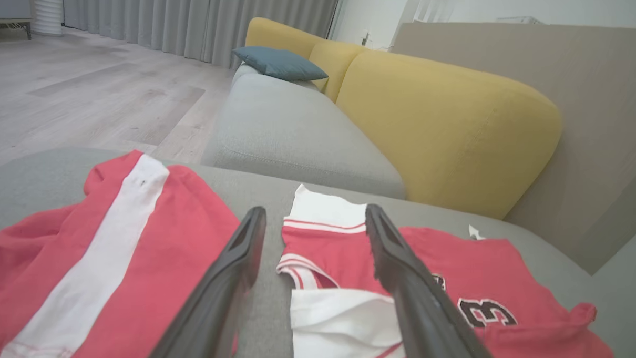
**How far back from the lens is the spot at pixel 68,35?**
249.1 centimeters.

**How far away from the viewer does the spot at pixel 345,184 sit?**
67.0 centimeters.

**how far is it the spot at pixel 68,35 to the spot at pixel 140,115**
223.5 centimeters.

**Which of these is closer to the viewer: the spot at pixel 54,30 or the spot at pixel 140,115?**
The spot at pixel 140,115.

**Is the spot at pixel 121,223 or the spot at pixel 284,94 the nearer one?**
The spot at pixel 121,223.

